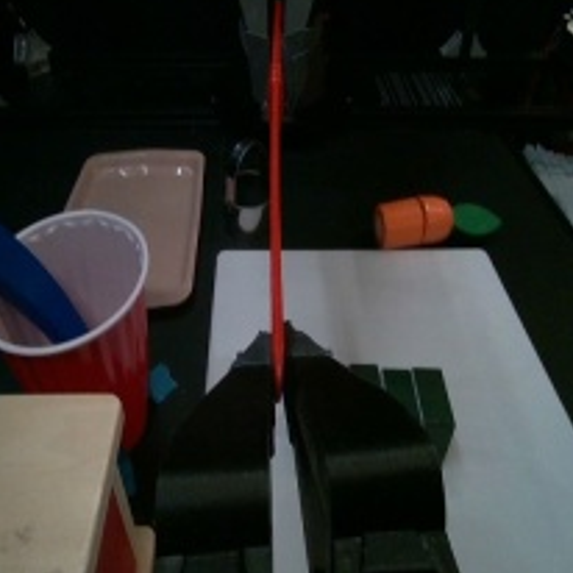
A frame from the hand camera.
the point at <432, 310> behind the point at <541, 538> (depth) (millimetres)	109
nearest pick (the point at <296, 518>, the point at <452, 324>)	point at <296, 518>
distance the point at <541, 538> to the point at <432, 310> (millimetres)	144
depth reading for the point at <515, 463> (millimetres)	274
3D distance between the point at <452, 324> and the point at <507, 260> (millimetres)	102
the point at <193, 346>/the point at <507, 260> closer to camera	point at <193, 346>
